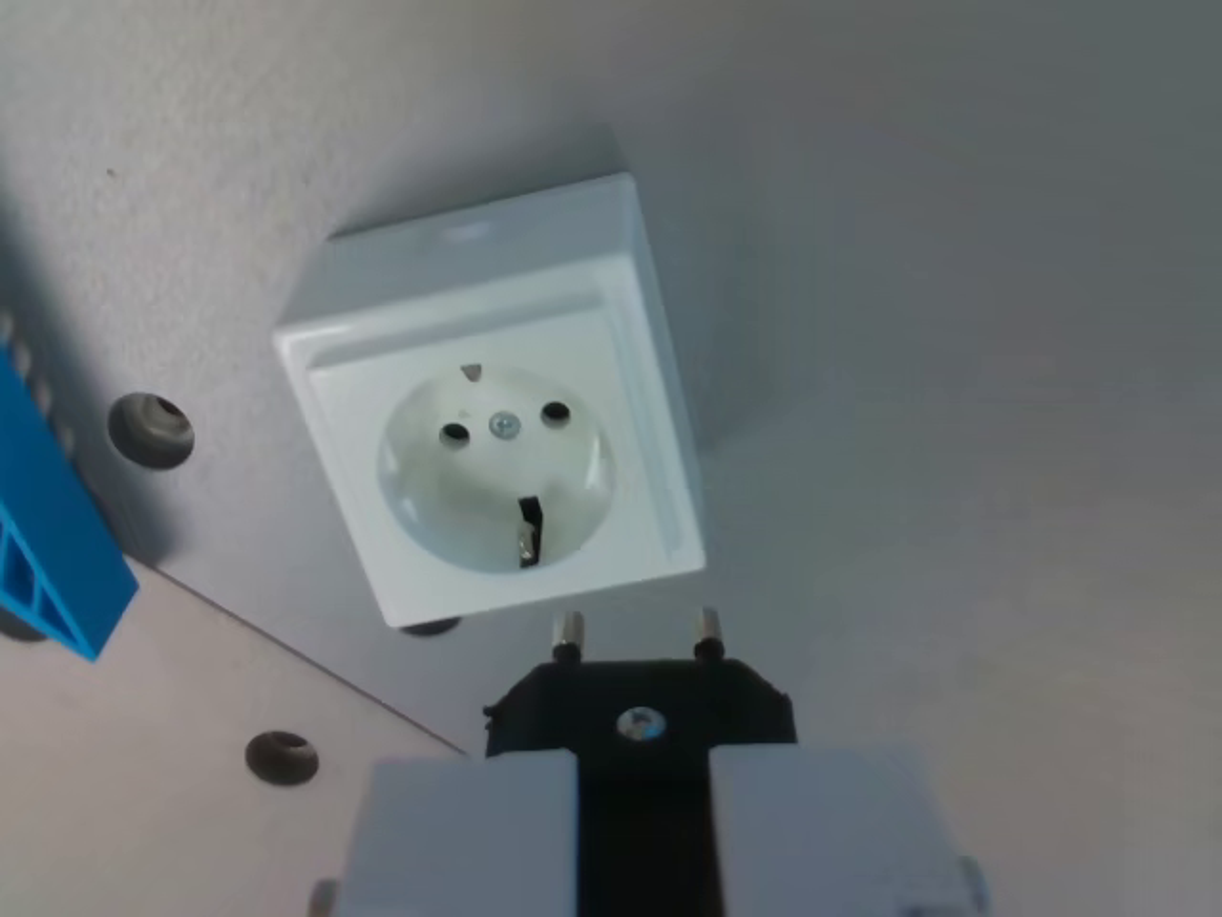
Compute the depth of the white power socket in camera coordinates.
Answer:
The camera depth at the white power socket is 20.9 cm.
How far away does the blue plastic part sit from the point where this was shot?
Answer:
Looking through the camera, the blue plastic part is about 23.5 cm away.
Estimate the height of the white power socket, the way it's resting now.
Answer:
The white power socket stands 5.1 cm high.
